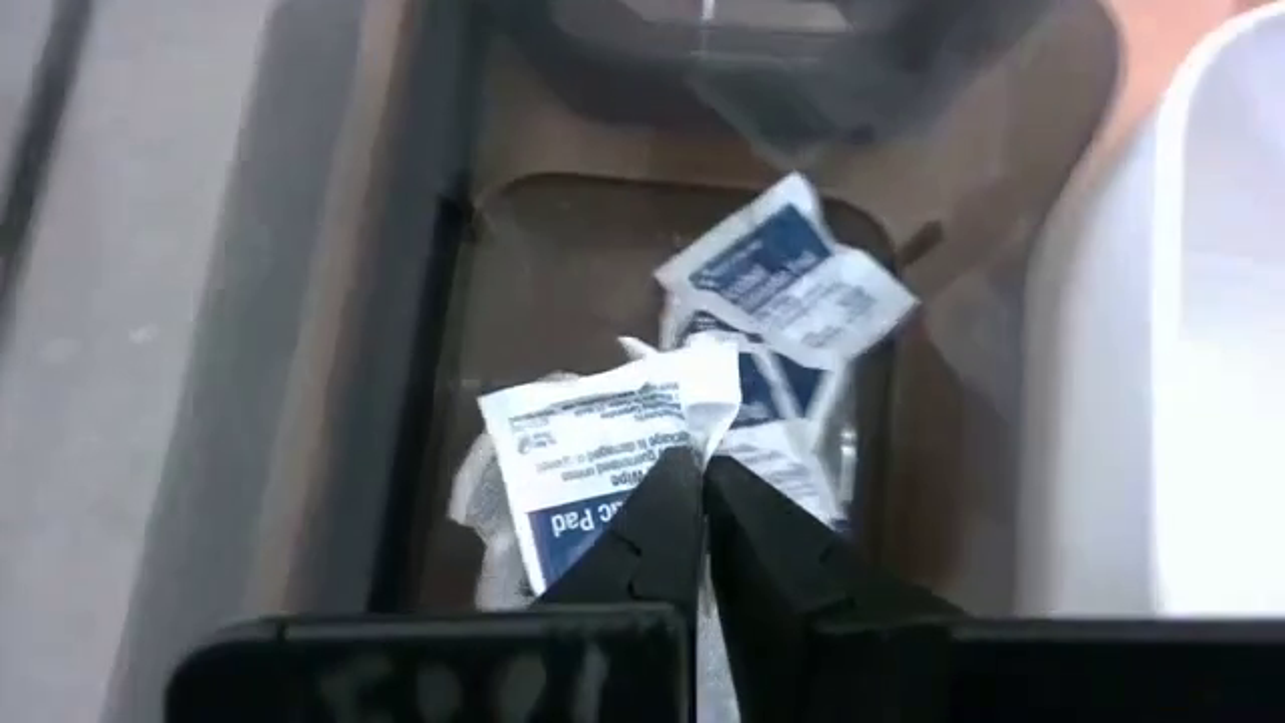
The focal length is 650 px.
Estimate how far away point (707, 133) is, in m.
0.188
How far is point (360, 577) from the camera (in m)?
0.146
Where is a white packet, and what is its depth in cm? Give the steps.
Pixel: (800, 290)
Endpoints: (724, 222), (850, 359)
Apparent span = √((850 - 724)² + (359 - 222)²) = 186 px
True span ≈ 4.9 cm
Distance from the camera = focal length · true span / apparent span = 650 · 4.9 / 186 = 17.1 cm
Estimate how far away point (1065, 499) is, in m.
0.107
